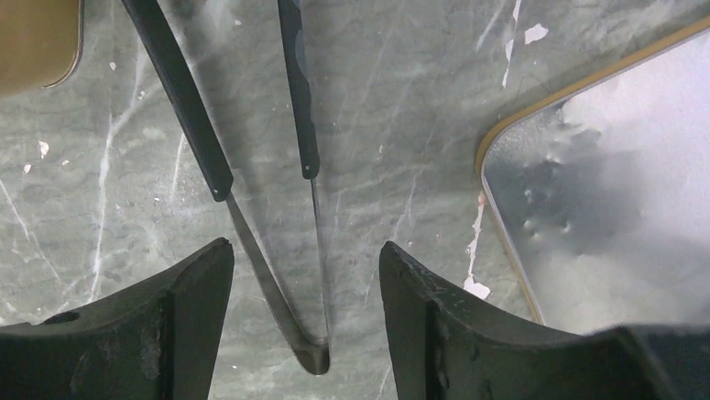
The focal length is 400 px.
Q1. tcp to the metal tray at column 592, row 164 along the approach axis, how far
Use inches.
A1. around 1.7 inches

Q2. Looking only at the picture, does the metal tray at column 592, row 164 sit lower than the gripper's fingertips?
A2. no

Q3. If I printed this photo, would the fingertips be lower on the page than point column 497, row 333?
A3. no

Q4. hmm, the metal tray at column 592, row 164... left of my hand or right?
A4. right

